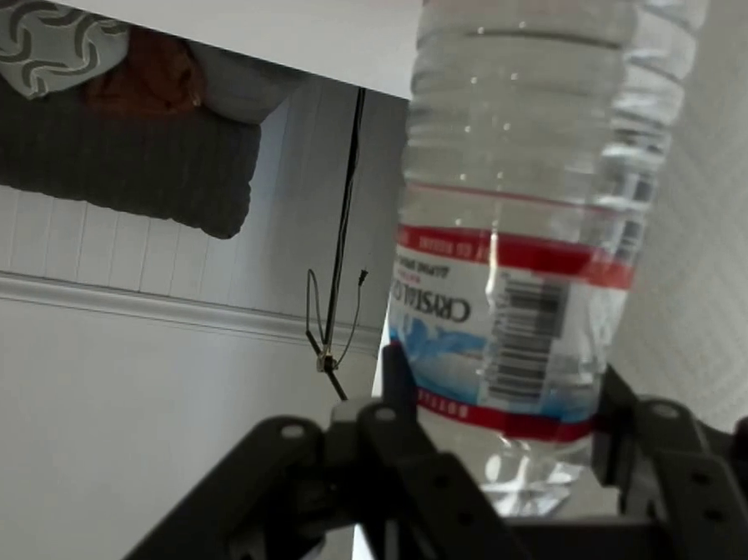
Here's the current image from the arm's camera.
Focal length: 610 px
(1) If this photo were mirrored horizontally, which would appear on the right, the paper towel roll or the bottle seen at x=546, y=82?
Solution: the bottle
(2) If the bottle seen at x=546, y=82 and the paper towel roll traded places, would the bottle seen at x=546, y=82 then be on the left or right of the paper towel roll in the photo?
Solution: right
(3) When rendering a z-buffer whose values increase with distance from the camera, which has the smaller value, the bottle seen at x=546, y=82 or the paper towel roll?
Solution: the bottle
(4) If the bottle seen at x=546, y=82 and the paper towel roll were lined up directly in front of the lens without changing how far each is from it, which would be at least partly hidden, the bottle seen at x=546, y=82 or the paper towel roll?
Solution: the paper towel roll
